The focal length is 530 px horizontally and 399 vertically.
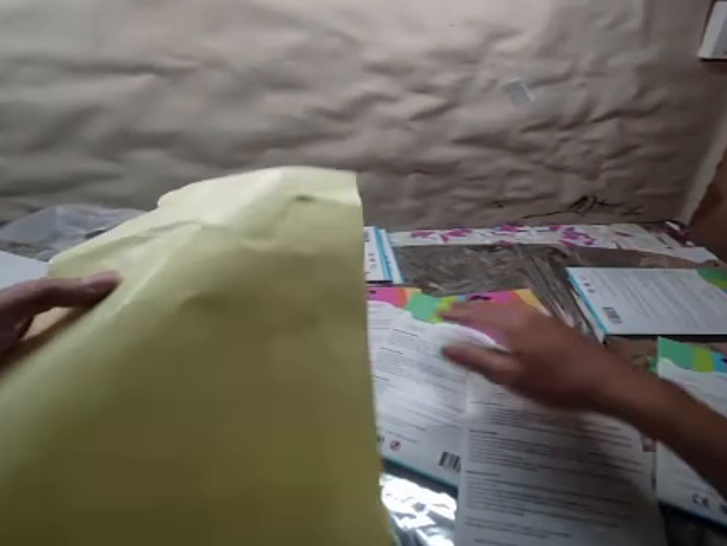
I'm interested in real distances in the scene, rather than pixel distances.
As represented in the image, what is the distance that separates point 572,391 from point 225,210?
0.276 metres

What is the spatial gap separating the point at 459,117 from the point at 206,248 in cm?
44.4

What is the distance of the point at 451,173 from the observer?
2.249 feet

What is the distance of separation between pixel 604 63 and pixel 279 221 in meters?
0.522

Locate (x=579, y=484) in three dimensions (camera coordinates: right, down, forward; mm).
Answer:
(156, 192, 431)

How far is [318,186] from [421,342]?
0.262 metres

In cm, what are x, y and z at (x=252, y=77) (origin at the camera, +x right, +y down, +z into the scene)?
(-12.9, -29.1, 55.6)

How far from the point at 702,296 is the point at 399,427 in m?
0.414

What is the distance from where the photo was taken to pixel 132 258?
307mm

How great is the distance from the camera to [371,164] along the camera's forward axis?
0.654 metres

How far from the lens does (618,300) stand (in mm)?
619

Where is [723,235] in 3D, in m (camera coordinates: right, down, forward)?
(0.512, -0.069, 0.726)

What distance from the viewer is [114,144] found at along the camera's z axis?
61.2 cm

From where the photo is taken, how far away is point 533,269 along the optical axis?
694 millimetres

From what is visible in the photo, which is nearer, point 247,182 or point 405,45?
point 247,182

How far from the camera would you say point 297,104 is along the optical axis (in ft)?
1.912

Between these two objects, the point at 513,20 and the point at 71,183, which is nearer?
the point at 513,20

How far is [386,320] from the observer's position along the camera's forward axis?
56.0cm

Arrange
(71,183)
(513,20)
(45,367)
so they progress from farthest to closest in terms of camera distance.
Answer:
1. (71,183)
2. (513,20)
3. (45,367)

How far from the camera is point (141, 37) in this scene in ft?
1.642

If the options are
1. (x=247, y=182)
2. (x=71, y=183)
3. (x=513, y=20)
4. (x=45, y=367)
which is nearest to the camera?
(x=45, y=367)

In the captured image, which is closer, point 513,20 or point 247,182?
point 247,182

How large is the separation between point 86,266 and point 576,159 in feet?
2.066
